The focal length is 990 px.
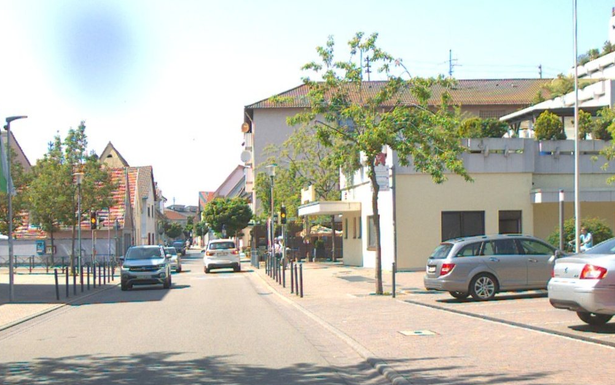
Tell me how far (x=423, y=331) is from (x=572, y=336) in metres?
2.34

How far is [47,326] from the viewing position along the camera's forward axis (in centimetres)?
1798

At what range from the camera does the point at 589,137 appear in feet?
144

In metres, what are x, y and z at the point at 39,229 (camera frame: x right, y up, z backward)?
(-20.26, -2.68, -74.33)

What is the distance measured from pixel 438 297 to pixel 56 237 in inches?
2236

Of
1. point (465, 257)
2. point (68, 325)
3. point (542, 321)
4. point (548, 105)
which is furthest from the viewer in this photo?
point (548, 105)

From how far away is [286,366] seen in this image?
1178 cm

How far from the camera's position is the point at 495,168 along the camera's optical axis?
42.4 meters

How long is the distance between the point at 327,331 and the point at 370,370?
4.58 m

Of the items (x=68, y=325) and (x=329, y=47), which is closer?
(x=68, y=325)

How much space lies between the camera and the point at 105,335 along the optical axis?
15469 mm

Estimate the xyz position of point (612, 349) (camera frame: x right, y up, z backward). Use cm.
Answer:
(378, -185, -1234)

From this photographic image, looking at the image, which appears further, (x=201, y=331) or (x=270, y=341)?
(x=201, y=331)

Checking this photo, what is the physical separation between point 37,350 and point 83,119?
41001 mm

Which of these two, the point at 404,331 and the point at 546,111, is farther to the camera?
the point at 546,111

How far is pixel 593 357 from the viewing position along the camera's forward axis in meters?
11.6

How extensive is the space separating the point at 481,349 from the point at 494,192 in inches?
1191

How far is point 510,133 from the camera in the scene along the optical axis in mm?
49672

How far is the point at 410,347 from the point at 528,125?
1380 inches

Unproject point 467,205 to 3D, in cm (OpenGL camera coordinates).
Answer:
(679, -55, -4226)

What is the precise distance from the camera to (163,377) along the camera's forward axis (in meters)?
10.7

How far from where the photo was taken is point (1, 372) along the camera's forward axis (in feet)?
38.1

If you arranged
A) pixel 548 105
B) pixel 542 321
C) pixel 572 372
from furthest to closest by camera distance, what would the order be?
pixel 548 105 > pixel 542 321 > pixel 572 372
